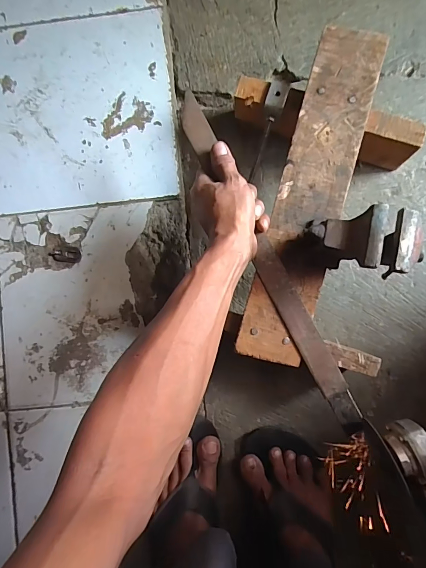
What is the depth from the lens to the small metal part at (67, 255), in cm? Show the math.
Edge pixels: (48, 253), (81, 257)
Real span across the view ≈ 5.1 cm
Apparent span = √((81 − 48)² + (257 − 253)²) = 33 px
Focal length ≈ 350 px
Distance from the camera = focal length × real span ÷ apparent span = 350 × 5.1 ÷ 33 = 54.1 cm
